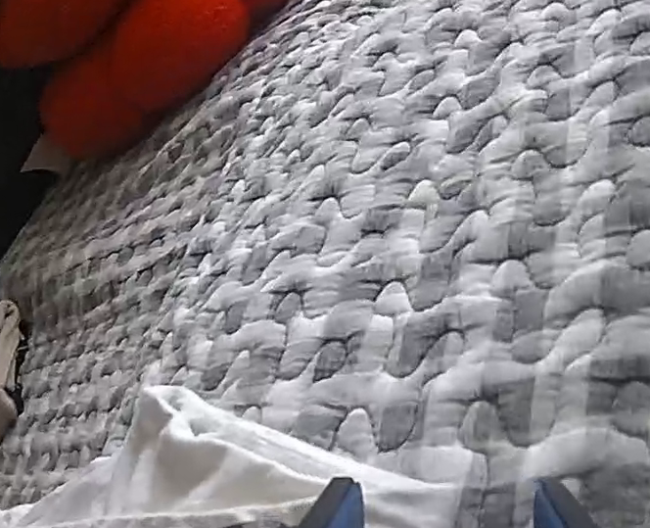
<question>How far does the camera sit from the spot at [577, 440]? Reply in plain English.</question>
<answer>The spot at [577, 440] is at a depth of 6.8 inches.</answer>
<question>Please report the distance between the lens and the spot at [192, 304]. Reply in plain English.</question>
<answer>The spot at [192, 304] is at a depth of 14.1 inches.</answer>
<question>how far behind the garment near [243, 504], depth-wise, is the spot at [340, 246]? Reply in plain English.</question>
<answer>The front-to-back separation from the garment near [243, 504] back to the spot at [340, 246] is 3.0 inches.</answer>
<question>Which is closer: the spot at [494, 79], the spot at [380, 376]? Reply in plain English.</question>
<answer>Measured from the camera, the closer of the spot at [494, 79] and the spot at [380, 376] is the spot at [380, 376].</answer>
